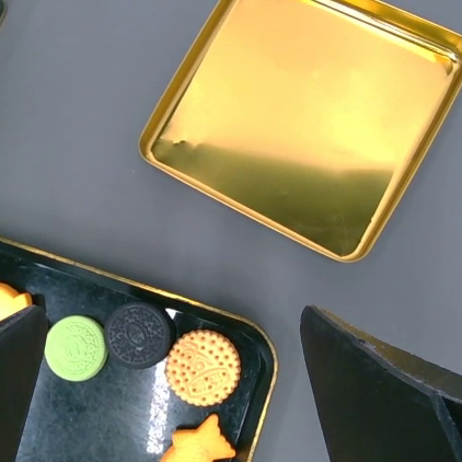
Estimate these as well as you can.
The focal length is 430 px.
[request] Moving rightward in the image from the green disc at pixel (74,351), is the gripper heading toward or away from the round orange cookie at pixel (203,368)?
[reply] toward
[request] Looking at a see-through print of this image from behind, is the round orange cookie to the right or left of the green disc?
[reply] left
